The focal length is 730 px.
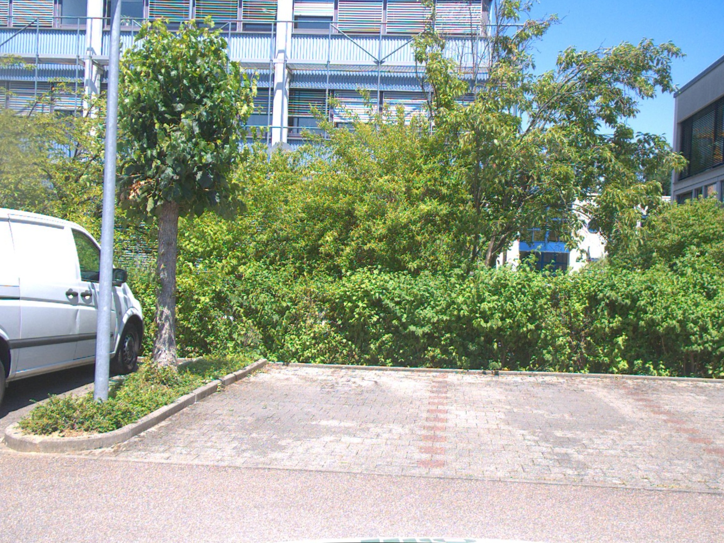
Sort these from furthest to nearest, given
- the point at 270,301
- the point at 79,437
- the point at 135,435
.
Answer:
the point at 270,301 > the point at 135,435 > the point at 79,437

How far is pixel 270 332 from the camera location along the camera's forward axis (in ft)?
36.3

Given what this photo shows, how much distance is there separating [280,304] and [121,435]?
16.8ft

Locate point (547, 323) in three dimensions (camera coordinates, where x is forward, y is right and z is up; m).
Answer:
(10.25, 2.62, -0.70)

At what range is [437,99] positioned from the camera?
12.8 metres

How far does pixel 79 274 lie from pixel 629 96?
10.4 m

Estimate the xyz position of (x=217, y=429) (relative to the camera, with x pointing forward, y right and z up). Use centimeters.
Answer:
(659, -129, -135)

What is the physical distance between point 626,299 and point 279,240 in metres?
6.30

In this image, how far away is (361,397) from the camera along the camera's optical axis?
815cm

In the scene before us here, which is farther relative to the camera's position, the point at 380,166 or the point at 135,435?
the point at 380,166

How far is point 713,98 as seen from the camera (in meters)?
29.0

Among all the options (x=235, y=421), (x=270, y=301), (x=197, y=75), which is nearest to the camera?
(x=235, y=421)

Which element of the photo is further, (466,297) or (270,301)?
(270,301)

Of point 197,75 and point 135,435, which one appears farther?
point 197,75

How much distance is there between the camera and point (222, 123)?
26.3ft

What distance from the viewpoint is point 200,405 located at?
7354 millimetres

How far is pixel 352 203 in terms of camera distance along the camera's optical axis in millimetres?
11338

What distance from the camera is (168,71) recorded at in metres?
7.93

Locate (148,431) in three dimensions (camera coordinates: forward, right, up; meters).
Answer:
(6.24, -1.81, -1.29)

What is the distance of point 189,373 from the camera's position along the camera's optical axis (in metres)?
8.56

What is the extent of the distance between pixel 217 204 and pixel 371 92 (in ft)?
15.1

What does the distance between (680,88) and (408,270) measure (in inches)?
244

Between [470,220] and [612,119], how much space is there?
15.3 ft
